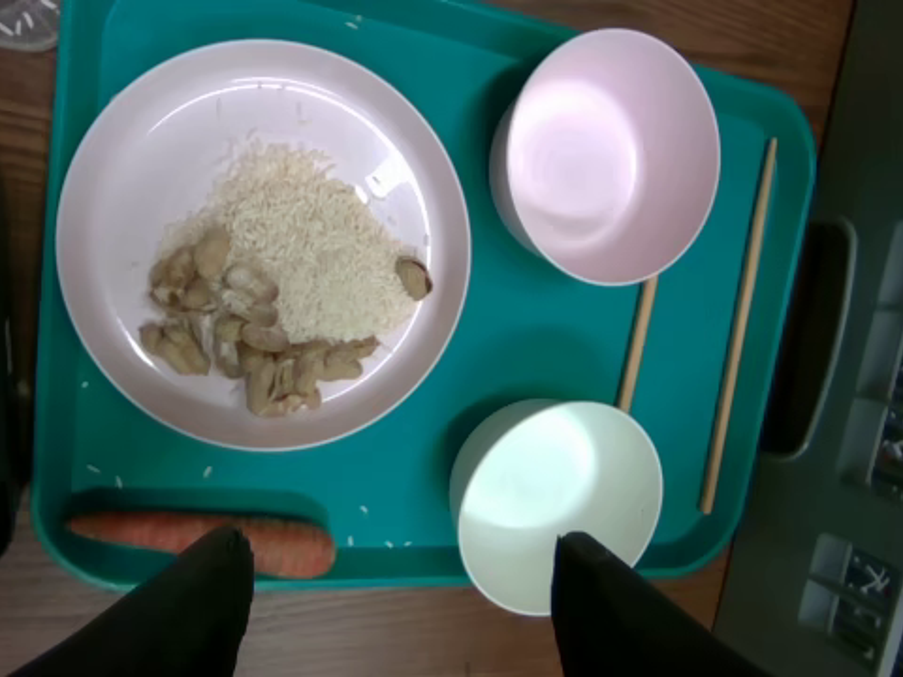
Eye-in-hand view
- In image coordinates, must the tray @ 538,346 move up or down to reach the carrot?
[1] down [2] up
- 1
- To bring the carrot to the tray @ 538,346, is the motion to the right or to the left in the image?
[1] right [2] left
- 1
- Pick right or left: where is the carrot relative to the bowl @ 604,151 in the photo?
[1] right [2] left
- 2
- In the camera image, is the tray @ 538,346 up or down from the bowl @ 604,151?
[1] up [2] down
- 2
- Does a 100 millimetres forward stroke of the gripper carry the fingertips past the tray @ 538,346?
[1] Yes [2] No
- 2
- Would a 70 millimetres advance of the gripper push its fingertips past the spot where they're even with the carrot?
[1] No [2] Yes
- 1
